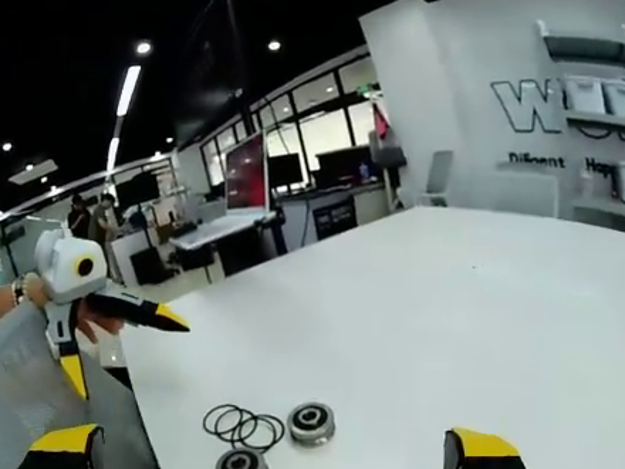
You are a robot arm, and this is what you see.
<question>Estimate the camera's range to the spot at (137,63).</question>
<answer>2.37 m.</answer>
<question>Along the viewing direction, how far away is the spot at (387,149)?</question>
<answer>2.43 m.</answer>
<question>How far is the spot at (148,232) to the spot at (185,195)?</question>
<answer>0.79 m.</answer>
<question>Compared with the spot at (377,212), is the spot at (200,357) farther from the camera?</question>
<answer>No.</answer>
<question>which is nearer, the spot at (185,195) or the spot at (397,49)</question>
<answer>The spot at (397,49).</answer>
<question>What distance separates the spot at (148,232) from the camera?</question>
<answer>3.18 m.</answer>
